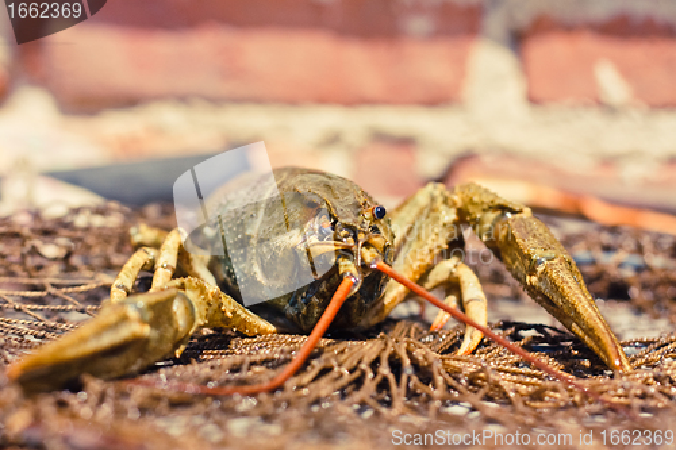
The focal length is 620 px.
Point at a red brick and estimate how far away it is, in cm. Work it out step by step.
Pixel: (250, 68)
Opposite edges: (43, 64), (461, 68)
Apparent size = sqrt((461 - 43)**2 + (68 - 64)**2) = 418 px
Real size ~ 21.5 cm
Depth = focal length * real size / apparent size = 620 * 21.5 / 418 = 31.9 cm
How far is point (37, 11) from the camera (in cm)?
28.8
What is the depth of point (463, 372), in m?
0.148
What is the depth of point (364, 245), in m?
0.170
